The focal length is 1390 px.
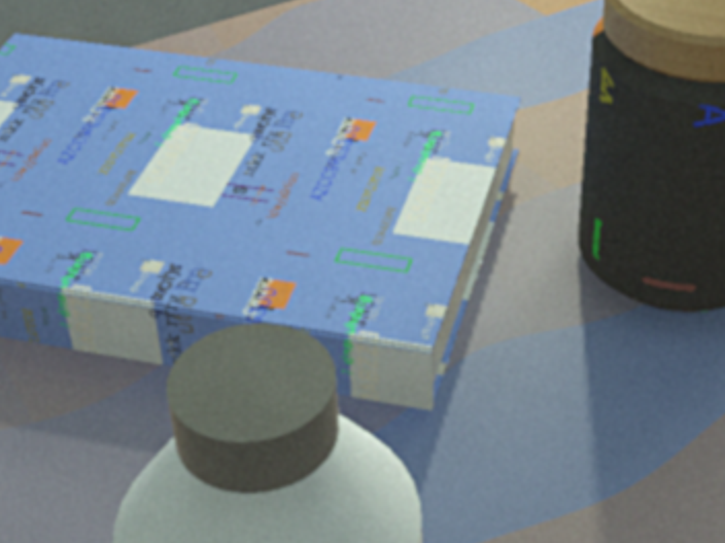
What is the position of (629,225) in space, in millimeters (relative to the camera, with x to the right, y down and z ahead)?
(83, -14, 426)

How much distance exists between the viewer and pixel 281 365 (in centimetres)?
25.2

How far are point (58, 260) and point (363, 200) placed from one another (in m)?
0.099

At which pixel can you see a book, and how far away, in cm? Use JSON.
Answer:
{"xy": [186, 210], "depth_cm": 45.6}

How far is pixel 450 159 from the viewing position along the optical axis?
47.3cm

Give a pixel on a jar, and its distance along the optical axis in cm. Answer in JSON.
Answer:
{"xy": [697, 122], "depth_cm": 39.1}

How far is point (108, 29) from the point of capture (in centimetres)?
78.6

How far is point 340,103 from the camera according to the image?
50.2 cm

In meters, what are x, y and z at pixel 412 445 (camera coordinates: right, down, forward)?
(0.015, 0.050, 0.406)

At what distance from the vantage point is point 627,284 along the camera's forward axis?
1.444 feet

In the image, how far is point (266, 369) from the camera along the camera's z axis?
251 millimetres

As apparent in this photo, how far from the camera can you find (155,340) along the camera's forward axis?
16.93 inches

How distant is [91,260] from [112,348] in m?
0.028

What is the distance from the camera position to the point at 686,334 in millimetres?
437
